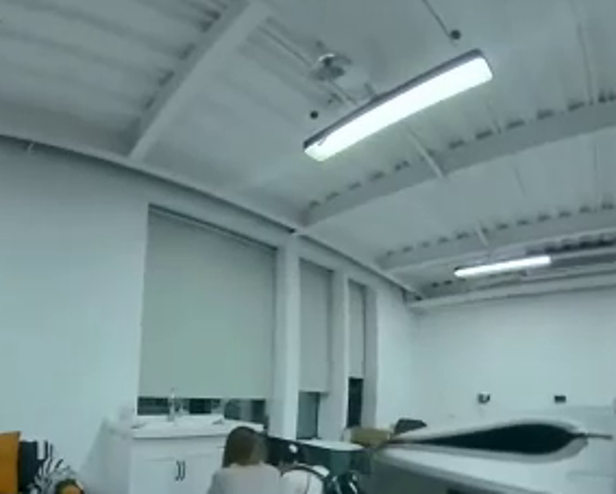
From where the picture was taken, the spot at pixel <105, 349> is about 178.5 cm away.
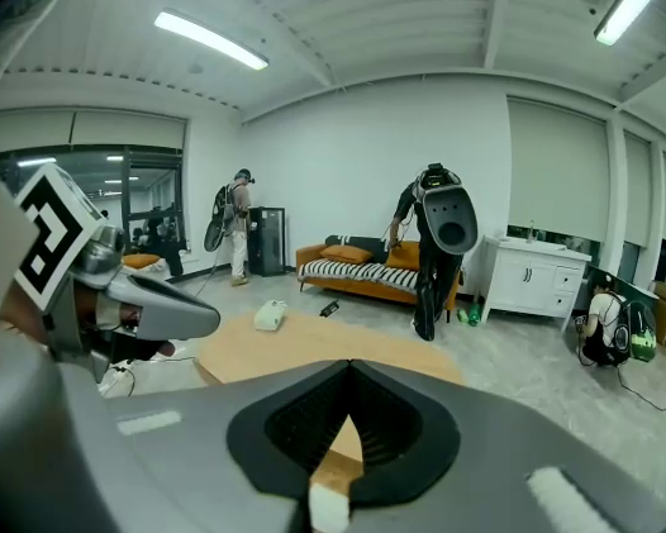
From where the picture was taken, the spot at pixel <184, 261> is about 267.3 cm away.
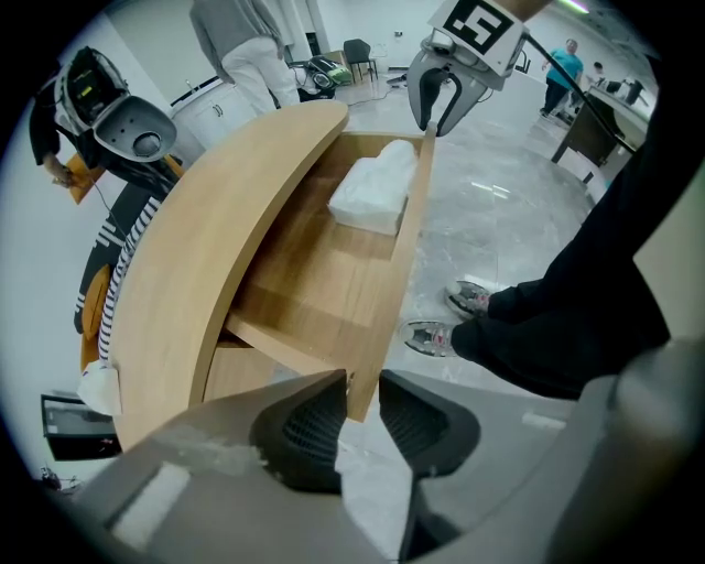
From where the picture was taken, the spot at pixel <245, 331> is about 12.9 cm away.
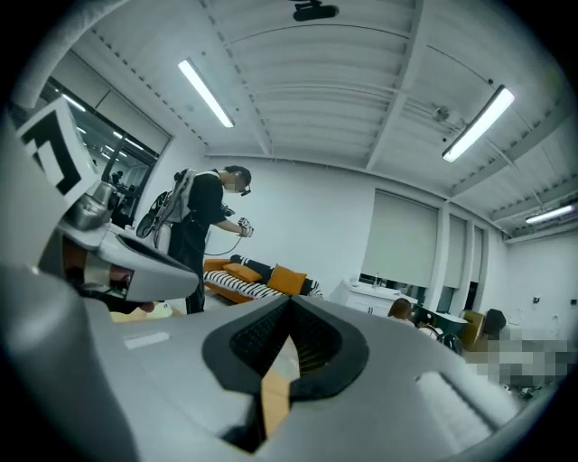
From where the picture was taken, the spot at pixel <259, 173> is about 263.1 cm away.
